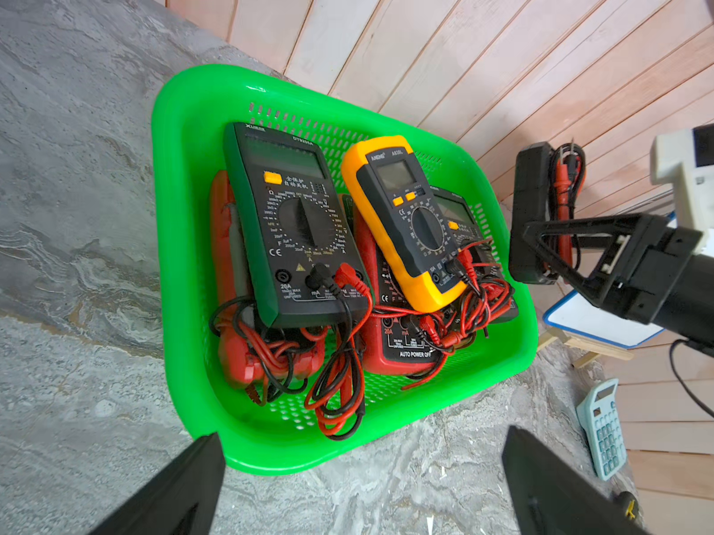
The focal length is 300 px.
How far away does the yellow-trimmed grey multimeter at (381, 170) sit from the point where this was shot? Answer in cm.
Approximately 23.8 cm.
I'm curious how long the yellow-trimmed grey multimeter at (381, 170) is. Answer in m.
I'd say 0.137 m.
